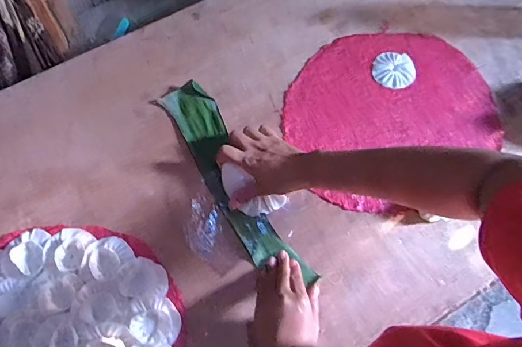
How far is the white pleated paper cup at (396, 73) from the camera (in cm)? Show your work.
Edges: (371, 70), (416, 70)
Actual size ≈ 7.6 cm
Size in the image = 416 - 371 = 45 px
Focal length ≈ 390 px
Depth = focal length * actual size / size in the image = 390 * 7.6 / 45 = 65.9 cm
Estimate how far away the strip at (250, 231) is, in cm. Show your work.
Edges: (184, 83), (307, 287)
Actual size ≈ 35.9 cm
Size in the image = sqrt((307 - 184)^2 + (287 - 83)^2) = 238 px
Depth = focal length * actual size / size in the image = 390 * 35.9 / 238 = 58.8 cm
